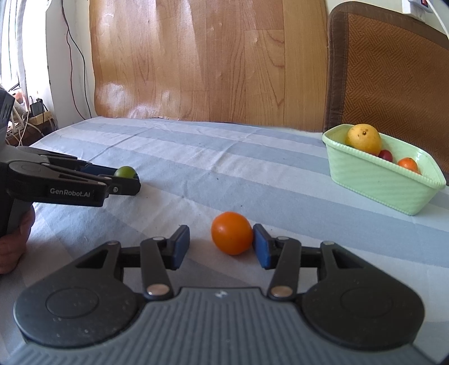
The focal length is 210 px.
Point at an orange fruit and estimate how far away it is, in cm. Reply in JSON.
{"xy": [231, 236], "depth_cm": 13.5}
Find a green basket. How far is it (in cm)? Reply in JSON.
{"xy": [375, 182], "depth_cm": 18.5}
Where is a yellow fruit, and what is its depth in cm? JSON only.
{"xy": [363, 137], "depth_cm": 25.6}
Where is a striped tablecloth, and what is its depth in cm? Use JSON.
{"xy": [224, 157], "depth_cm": 30.1}
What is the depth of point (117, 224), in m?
0.184
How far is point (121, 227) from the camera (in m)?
0.180
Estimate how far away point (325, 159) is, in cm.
29.7
